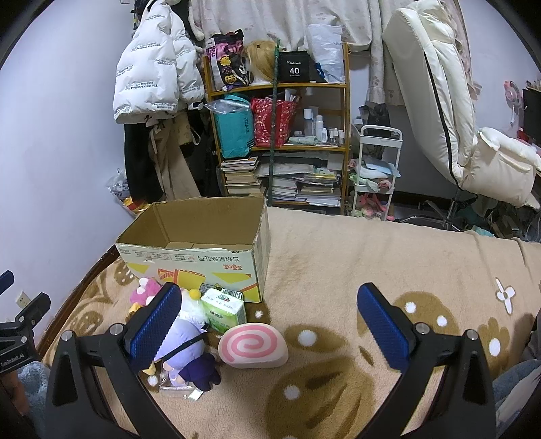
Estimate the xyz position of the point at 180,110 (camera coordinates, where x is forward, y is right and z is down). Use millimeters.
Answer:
(912, -469, -601)

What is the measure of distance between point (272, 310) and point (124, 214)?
4.048ft

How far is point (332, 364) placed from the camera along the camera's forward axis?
0.729 ft

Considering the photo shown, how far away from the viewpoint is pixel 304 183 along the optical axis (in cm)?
113.7

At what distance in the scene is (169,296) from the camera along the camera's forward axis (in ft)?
0.295

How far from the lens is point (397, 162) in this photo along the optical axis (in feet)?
2.495

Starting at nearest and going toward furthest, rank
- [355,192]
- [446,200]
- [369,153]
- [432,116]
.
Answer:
[432,116]
[355,192]
[369,153]
[446,200]

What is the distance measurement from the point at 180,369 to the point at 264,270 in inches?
8.15

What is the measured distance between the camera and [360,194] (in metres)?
1.174

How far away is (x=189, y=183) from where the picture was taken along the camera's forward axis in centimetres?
109.7

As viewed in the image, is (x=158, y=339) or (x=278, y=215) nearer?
(x=158, y=339)

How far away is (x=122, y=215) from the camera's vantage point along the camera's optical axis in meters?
1.086

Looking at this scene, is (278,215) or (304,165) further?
(304,165)

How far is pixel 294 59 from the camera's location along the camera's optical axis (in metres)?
0.735

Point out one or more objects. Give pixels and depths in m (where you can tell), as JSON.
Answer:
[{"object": "white cart", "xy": [375, 169], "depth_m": 0.862}, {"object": "purple plush", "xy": [189, 354], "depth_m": 0.213}, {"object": "pink swirl cushion", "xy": [252, 346], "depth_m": 0.208}, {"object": "pink plush", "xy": [145, 292], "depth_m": 0.279}, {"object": "open cardboard box", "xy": [199, 250], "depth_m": 0.258}, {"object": "cream chair", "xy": [456, 111]}]

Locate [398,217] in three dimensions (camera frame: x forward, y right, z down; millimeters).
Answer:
(1094, 784, -37)

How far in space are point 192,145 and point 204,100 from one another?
0.285 metres

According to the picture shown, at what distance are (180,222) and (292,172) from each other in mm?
785
